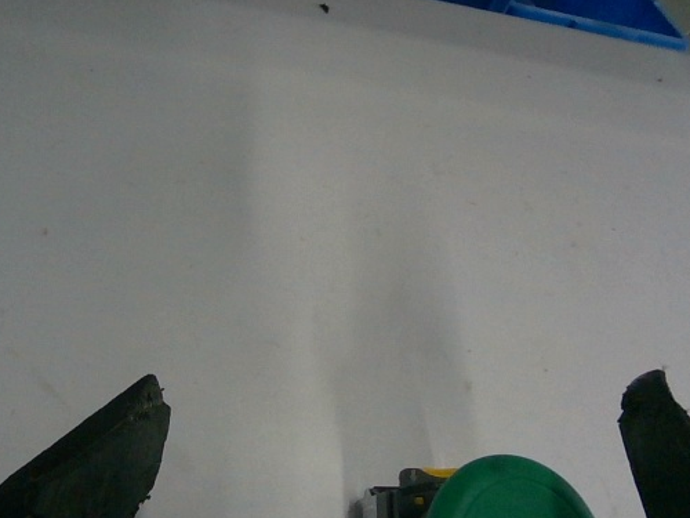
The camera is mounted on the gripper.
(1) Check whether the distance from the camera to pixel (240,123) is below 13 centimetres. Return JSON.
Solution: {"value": false}
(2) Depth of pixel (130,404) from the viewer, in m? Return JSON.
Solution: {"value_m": 0.090}
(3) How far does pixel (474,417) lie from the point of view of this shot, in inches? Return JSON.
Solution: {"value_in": 7.3}
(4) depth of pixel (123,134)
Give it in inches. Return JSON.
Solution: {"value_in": 8.2}
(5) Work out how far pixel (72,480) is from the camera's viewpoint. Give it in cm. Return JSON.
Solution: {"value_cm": 7.4}
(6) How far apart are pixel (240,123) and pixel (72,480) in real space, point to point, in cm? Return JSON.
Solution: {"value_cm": 17.2}
